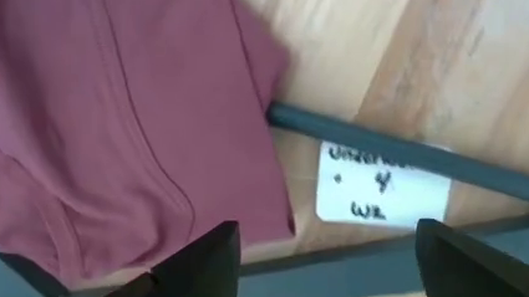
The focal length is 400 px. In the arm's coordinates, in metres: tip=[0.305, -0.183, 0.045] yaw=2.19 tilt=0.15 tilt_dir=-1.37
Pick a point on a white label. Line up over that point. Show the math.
White label: at (377, 191)
Spot straight below the gripper: (333, 170)
Offset right in the image ≈ 0.018 m
Offset up in the image ≈ -0.009 m
Image right, in the arm's axes = (cos(yaw), sin(yaw)) = (cos(2.19), sin(2.19)) = (-0.580, 0.814)
Image up, in the arm's axes = (-sin(yaw), cos(yaw)) = (-0.814, -0.580)
Move = offset right × image right + offset up × image up = 0.018 × (-0.580, 0.814) + (-0.009) × (-0.814, -0.580) = (-0.003, 0.020) m
Goal = tip + move = (0.305, -0.183) + (-0.003, 0.020) = (0.302, -0.163) m
Distance to move = √((-0.003)² + 0.020²) = 0.02022 m
Lined up before the move (within 0.02 m)? 0.02022 ≥ 0.02, so no
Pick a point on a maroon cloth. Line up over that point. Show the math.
Maroon cloth: at (103, 63)
Spot straight below the gripper: (333, 170)
Offset right in the image ≈ -0.099 m
Offset up in the image ≈ 0.042 m
Image right, in the arm's axes = (cos(yaw), sin(yaw)) = (cos(2.19), sin(2.19)) = (-0.580, 0.814)
Image up, in the arm's axes = (-sin(yaw), cos(yaw)) = (-0.814, -0.580)
Move = offset right × image right + offset up × image up = -0.099 × (-0.580, 0.814) + 0.042 × (-0.814, -0.580) = (0.023, -0.105) m
Goal = tip + move = (0.305, -0.183) + (0.023, -0.105) = (0.328, -0.288) m
Distance to move = √(0.023² + (-0.105)²) = 0.107 m
Lined up before the move (within 0.02 m)? 0.107 ≥ 0.02, so no
